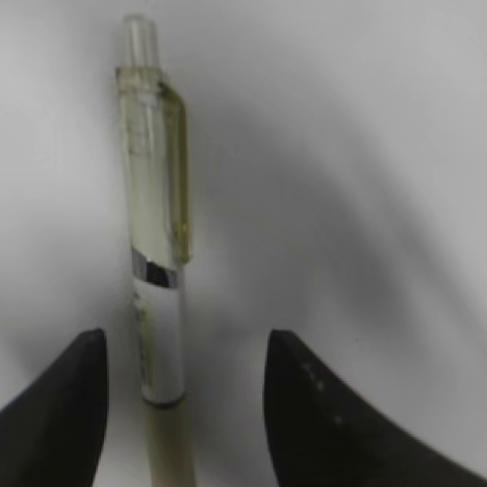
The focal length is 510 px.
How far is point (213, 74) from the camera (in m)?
0.122
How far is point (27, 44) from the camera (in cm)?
11.8
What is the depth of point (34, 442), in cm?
7.4
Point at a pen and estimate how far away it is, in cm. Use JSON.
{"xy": [152, 111], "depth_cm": 11.6}
